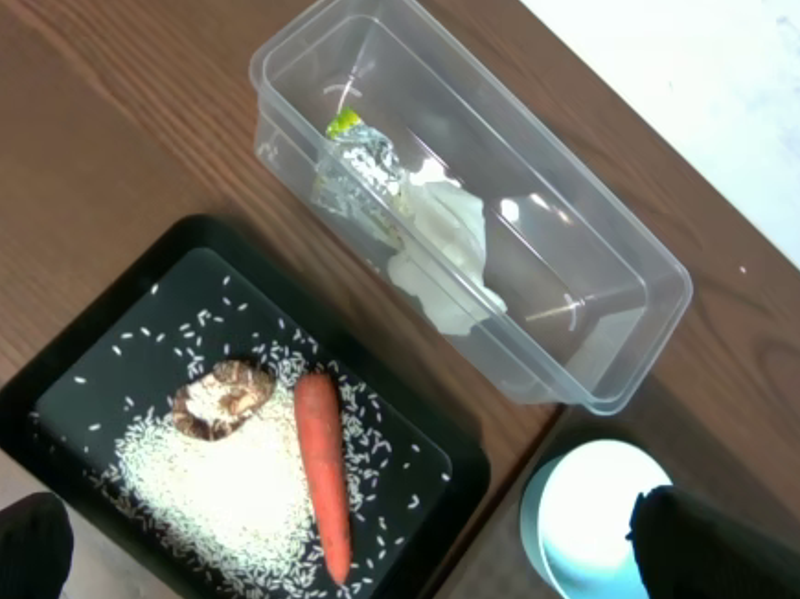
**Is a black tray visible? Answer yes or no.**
Yes

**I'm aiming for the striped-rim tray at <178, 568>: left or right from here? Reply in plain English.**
I don't see a striped-rim tray.

